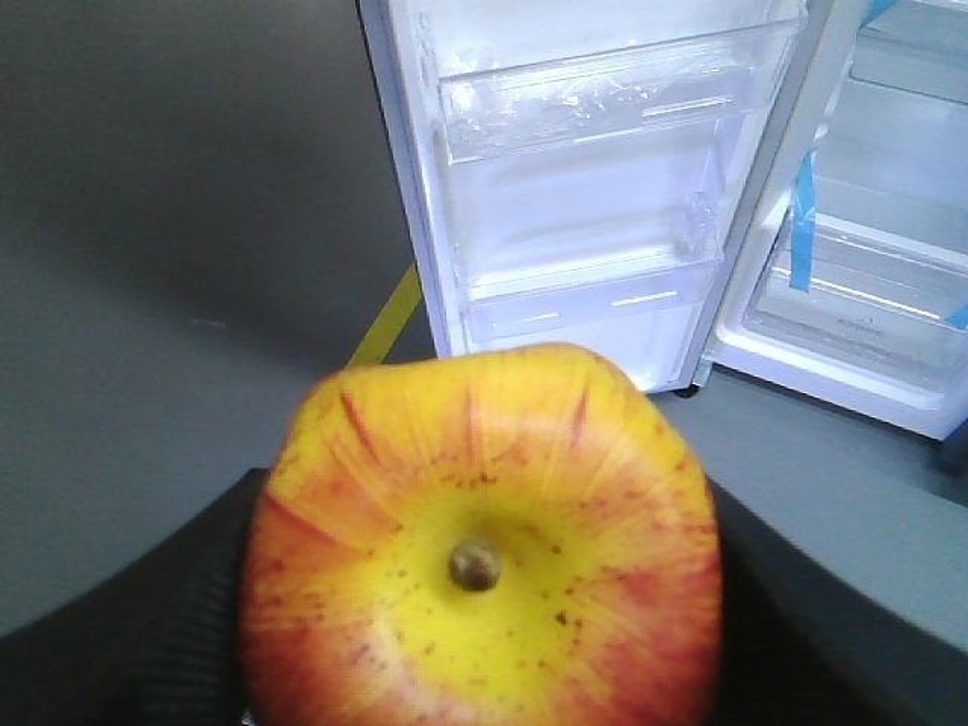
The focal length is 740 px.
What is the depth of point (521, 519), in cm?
9.6
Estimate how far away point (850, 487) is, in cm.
113.0
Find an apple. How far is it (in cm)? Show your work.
Location: (481, 516)
Edges: (251, 535), (717, 535)
Apparent span = 717 - 251 = 466 px
Physical span: about 5.9 cm
Depth = focal length * physical span / apparent span = 740 * 5.9 / 466 = 9.4 cm
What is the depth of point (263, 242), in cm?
147.6
